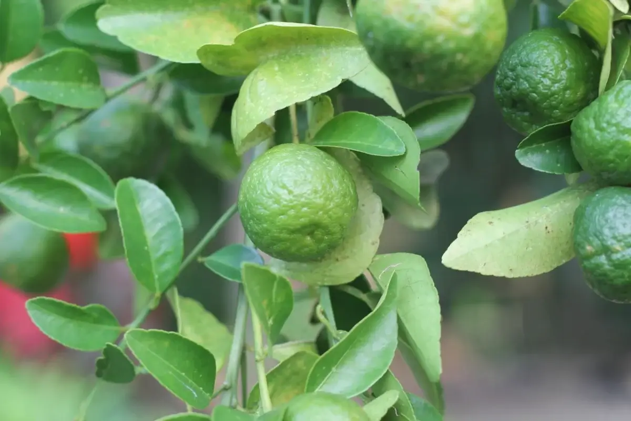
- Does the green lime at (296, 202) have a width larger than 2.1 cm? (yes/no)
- yes
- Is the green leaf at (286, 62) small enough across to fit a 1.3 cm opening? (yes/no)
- no
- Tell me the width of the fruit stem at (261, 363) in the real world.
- 0.3 cm
